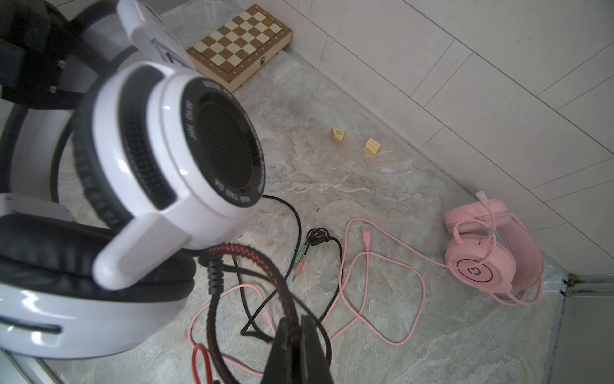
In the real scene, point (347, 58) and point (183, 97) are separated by 54.3 cm, point to point.
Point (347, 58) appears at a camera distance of 52.1 cm.
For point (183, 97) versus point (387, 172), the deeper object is point (387, 172).
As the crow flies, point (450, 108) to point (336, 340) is 48.4 cm.
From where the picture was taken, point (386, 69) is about 48.0 cm away.
